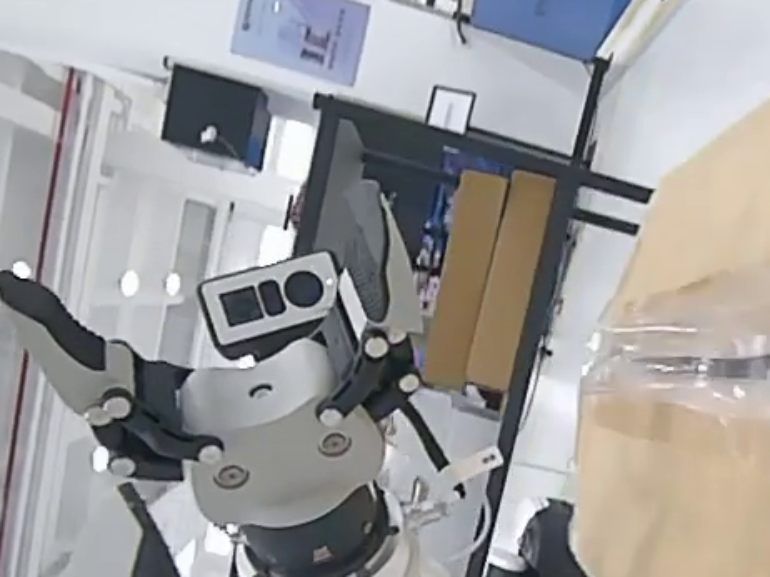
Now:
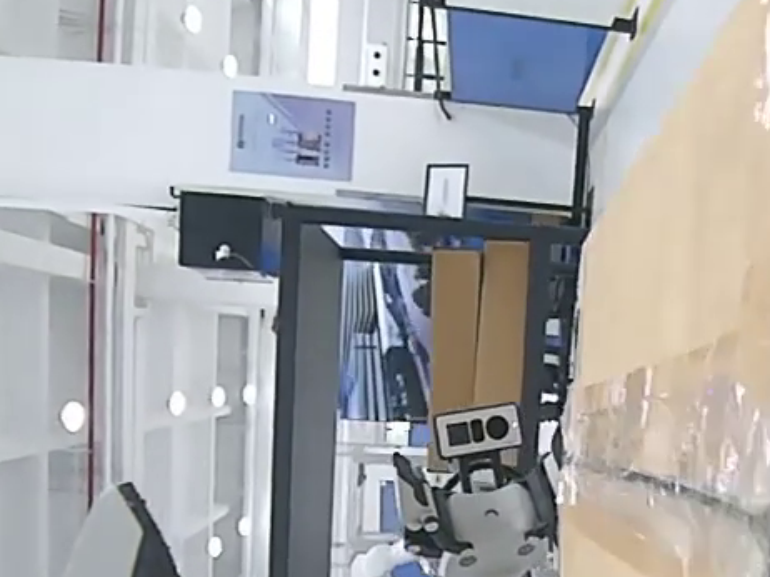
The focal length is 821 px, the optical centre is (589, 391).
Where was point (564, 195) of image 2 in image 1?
[564, 143]
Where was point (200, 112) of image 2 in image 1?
out of view
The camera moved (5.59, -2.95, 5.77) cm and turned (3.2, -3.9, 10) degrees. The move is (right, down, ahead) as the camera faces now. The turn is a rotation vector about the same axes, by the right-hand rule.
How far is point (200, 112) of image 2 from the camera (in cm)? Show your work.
In image 1: out of view, so can't triangulate
Depth by eye ≈ 391.8 cm
